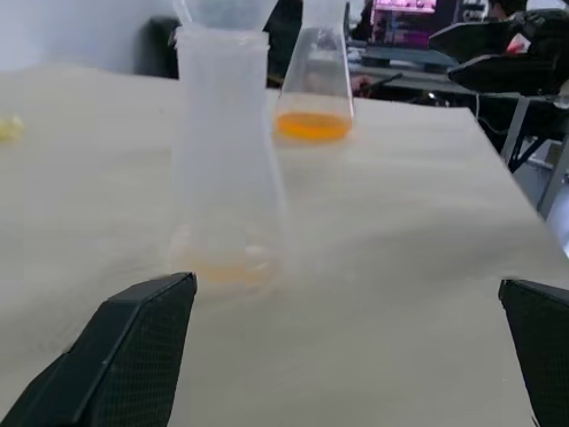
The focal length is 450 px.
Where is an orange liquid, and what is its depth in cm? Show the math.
Position in the image: (307, 126)
Edges: (276, 122), (349, 130)
Size in pixels = sqrt((349 - 276)^2 + (130 - 122)^2) = 73 px
Real size ≈ 8.8 cm
Depth = focal length * real size / size in pixels = 450 * 8.8 / 73 = 54.2 cm
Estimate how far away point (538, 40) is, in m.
0.332
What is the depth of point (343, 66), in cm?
50.1
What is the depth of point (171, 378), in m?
0.086
